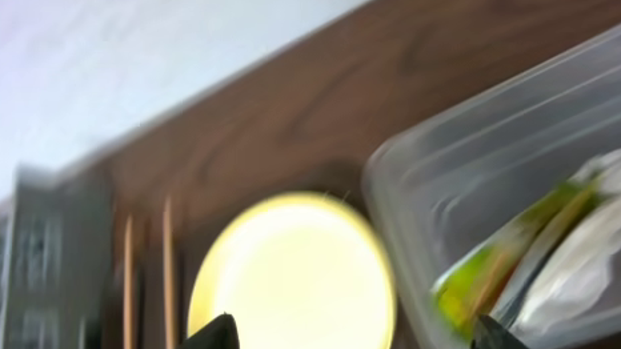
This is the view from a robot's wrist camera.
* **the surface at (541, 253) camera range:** 215 millimetres
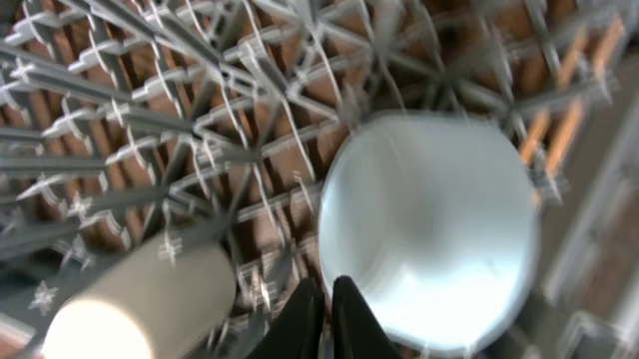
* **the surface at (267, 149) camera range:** 239 millimetres
